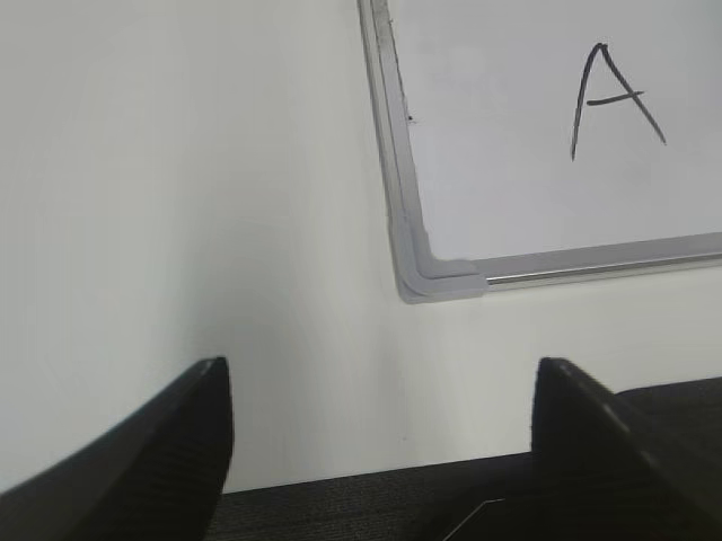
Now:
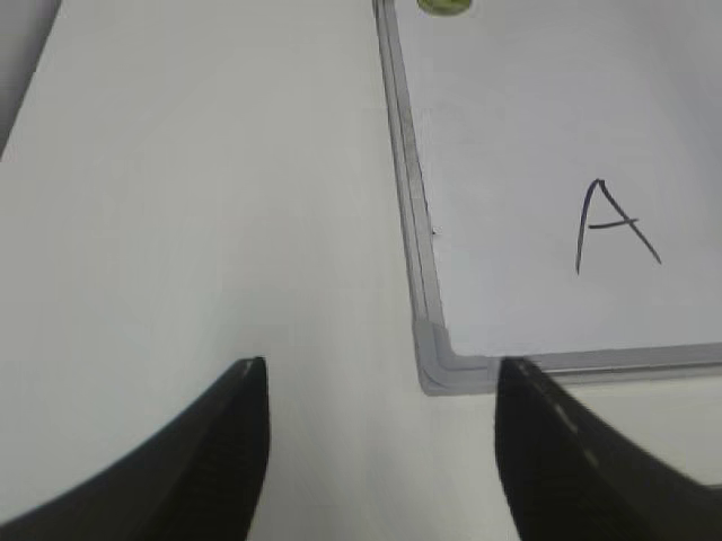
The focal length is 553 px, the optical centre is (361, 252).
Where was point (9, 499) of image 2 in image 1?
out of view
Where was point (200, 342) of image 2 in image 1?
[150, 258]
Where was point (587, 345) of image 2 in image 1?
[579, 242]
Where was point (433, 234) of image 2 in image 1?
[410, 120]
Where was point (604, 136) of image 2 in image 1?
out of view
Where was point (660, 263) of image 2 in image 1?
[665, 144]
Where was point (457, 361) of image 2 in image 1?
[438, 266]
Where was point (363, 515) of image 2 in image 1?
[343, 434]
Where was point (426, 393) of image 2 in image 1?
[406, 302]
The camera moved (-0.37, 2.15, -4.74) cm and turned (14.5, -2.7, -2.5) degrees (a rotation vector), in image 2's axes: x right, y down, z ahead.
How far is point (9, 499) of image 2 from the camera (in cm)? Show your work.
Match in image 1: out of view, so can't triangulate
Estimated depth ≈ 31.9 cm
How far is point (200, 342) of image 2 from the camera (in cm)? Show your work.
Match in image 1: (150, 258)
Lens distortion: small
With the camera's turn undone = (150, 258) rotated by (-14.5, 2.7, 2.5) degrees = (170, 391)
Shift in y = 391 - 342 = 49 px
Pixels from centre = 391 - 252 = 139 px
Depth = (focal length · move down - pixels from centre · move ahead) / shift = (553 · 2.15 - 139 · (-4.74)) / 49 = (1188.95 - (-658.86)) / 49 = 1847.81 / 49 = 37.7 cm
